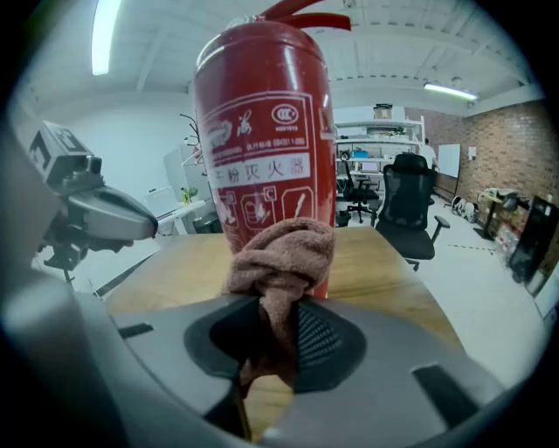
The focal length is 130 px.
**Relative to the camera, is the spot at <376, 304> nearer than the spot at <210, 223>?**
yes

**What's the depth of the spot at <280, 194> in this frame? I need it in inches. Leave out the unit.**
3.1

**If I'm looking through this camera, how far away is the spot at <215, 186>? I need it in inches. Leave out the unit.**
3.4

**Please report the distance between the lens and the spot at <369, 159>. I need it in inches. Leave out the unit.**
88.7

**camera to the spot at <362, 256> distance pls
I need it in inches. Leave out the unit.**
14.0

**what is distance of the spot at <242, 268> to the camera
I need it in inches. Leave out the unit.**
3.3

